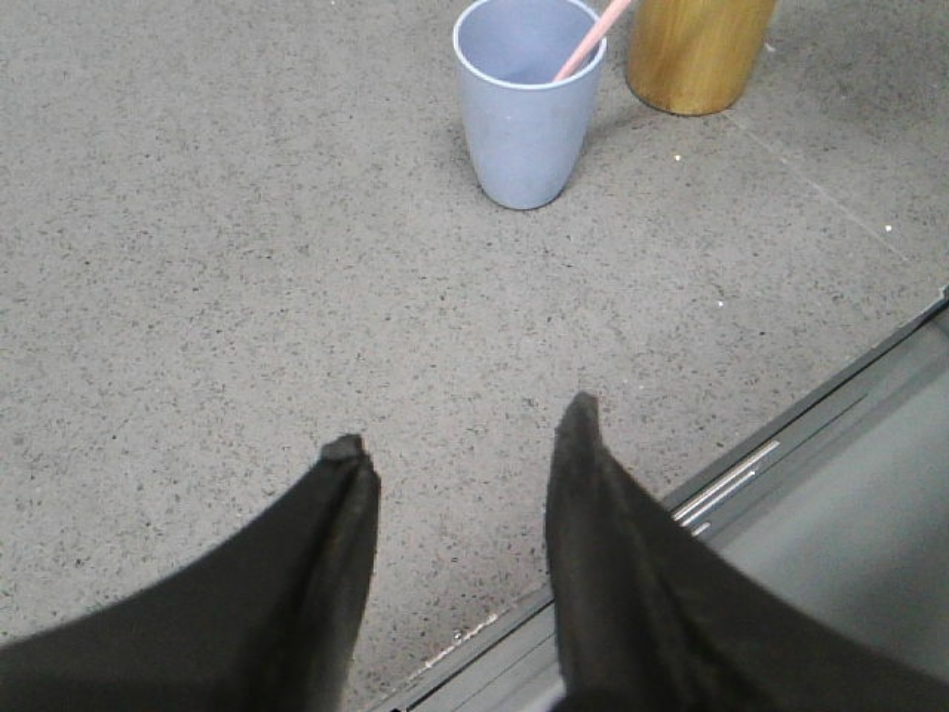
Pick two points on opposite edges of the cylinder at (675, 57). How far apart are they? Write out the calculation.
Actual size ≈ 7.8 cm
Endpoints: (629, 57), (755, 57)
Size in the image = 755 - 629 = 126 px
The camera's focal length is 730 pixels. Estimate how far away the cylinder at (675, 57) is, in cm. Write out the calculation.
Depth = focal length × actual size / size in the image = 730 × 7.8 / 126 = 45.2 cm
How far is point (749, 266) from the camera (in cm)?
42.1
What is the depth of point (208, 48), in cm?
54.0
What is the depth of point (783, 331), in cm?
39.7
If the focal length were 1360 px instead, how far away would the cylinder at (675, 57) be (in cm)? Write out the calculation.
Depth = focal length × actual size / size in the image = 1360 × 7.8 / 126 = 84.2 cm
